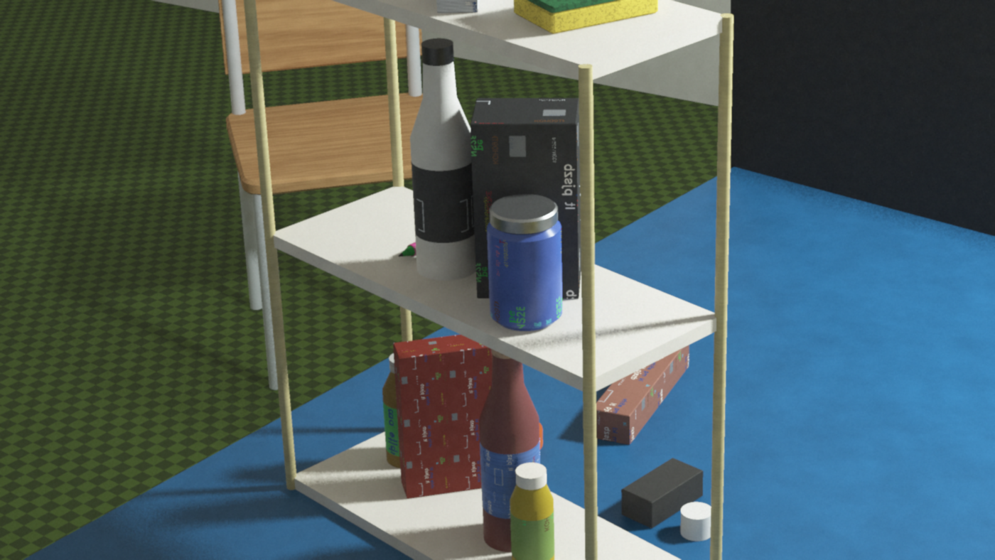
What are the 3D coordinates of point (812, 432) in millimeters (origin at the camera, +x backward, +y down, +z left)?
(-2251, 172, -355)

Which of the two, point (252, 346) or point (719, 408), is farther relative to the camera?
point (252, 346)

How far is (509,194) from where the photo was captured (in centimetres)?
184.7

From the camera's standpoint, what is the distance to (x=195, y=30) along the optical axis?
620.3cm

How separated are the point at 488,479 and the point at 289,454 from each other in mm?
266

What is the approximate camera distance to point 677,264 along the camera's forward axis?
266.3 centimetres

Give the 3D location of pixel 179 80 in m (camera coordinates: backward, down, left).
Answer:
(-5.788, -0.578, 0.922)

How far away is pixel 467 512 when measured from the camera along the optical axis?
2095 mm

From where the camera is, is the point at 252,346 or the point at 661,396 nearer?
the point at 661,396

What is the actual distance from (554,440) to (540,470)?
29.6 centimetres

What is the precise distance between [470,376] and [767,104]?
97.2cm

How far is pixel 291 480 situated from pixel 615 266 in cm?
66.8

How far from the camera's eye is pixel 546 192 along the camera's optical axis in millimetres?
1844

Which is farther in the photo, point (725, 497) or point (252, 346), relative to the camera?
point (252, 346)

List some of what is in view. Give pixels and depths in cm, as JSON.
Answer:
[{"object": "bottle", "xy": [531, 515], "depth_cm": 195.4}, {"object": "jar", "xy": [524, 262], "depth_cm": 179.5}]

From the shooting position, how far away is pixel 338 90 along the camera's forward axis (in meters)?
5.672

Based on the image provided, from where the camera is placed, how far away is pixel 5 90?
5757mm

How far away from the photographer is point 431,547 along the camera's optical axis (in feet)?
6.686
